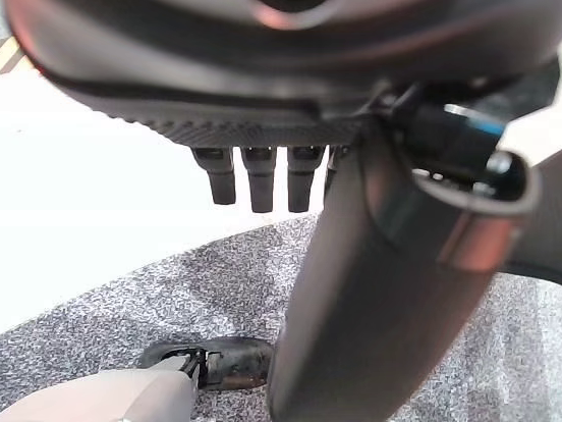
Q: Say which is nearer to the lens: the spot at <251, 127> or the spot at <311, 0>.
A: the spot at <311, 0>
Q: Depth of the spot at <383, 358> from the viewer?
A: 5.9 cm
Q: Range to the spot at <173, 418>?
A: 23.4 cm
